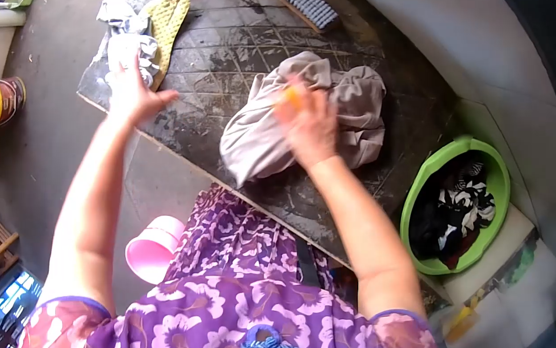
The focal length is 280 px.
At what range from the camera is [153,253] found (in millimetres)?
1189

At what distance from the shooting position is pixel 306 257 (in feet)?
1.702

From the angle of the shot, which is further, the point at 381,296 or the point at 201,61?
the point at 201,61

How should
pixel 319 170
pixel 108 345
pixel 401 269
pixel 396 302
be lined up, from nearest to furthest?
1. pixel 108 345
2. pixel 396 302
3. pixel 401 269
4. pixel 319 170

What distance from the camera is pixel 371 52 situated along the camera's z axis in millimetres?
514

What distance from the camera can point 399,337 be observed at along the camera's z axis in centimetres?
20.8

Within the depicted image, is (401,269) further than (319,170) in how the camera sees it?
No

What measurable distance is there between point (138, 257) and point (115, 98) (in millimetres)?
1073

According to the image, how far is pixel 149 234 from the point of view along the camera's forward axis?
1.207m

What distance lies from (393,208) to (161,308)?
53.9 cm

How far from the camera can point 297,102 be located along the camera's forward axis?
1.454 ft

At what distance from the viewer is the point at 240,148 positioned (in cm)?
49.3

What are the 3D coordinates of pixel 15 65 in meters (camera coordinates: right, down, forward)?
(-1.669, -0.830, 1.082)

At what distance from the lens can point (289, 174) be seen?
0.556 m

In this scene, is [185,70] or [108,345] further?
[185,70]

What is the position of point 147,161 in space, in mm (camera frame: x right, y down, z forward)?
(-682, -81, 1338)

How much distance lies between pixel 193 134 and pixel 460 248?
2.632ft

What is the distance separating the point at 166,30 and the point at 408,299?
1.940 feet

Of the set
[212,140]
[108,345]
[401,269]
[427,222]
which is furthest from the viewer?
[427,222]

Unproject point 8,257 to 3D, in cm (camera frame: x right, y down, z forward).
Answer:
(-274.6, 77.1, 169.2)

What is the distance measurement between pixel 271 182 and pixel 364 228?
23.0cm

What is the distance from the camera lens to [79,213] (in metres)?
0.280

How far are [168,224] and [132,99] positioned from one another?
1076mm
